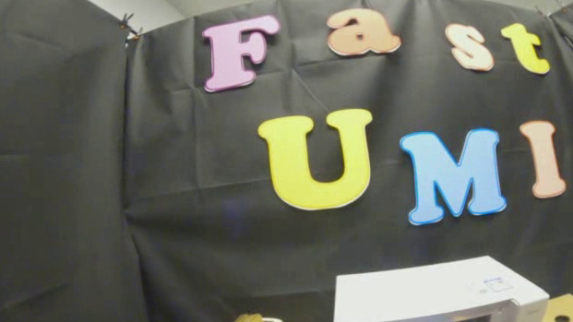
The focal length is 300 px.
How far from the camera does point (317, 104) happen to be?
0.927m

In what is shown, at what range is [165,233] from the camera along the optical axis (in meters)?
0.865

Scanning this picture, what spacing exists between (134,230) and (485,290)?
3.356 ft

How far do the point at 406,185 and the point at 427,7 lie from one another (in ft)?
2.898

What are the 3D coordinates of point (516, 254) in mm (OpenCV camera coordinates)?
(776, 314, 720)

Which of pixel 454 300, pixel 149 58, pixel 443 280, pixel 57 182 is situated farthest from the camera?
pixel 149 58

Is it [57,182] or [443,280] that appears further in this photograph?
[57,182]

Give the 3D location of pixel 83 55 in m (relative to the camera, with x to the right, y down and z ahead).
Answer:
(-0.728, -0.477, 0.825)

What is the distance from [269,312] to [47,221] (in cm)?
72.9

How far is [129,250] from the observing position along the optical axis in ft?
2.792

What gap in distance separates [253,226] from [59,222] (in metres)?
0.580

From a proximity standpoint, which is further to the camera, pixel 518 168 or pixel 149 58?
pixel 149 58

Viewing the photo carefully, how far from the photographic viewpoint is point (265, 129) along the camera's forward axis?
2.994ft

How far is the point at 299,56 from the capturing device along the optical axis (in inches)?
38.78

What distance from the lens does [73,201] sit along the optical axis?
27.30 inches

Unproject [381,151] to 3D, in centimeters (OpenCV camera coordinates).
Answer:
(28.5, -3.8, 85.9)

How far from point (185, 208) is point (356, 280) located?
0.563m

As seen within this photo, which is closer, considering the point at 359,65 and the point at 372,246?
the point at 372,246

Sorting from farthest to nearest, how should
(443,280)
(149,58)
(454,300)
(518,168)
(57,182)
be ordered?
(149,58) > (518,168) > (57,182) > (443,280) > (454,300)

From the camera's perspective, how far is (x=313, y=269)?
797 mm

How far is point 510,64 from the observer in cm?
87.7

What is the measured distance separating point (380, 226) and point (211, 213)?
1.668 feet

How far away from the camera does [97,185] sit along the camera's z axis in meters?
0.802
